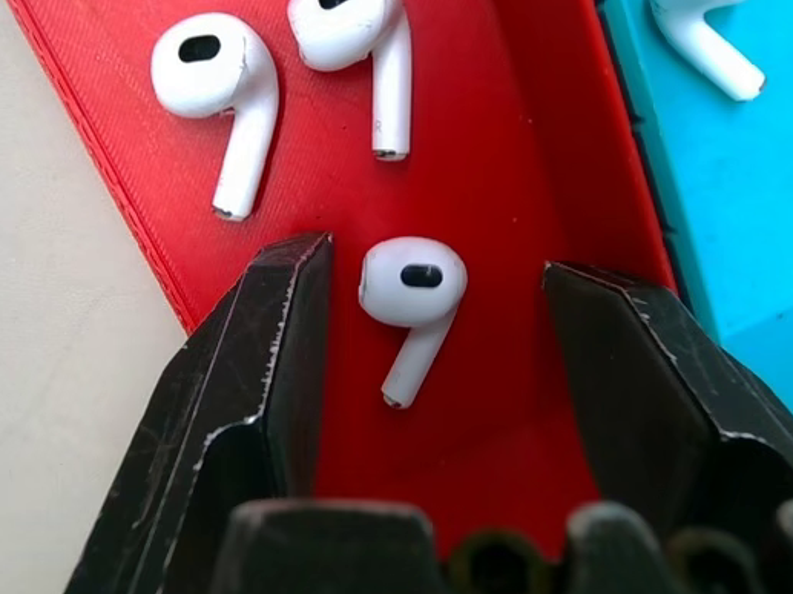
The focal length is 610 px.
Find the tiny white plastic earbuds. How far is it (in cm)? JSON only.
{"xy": [411, 304], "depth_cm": 9.9}
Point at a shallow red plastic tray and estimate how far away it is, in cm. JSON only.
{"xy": [88, 66], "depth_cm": 9.4}
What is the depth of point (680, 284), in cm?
8.2
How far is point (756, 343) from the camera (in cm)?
11.5
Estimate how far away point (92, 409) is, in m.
0.11
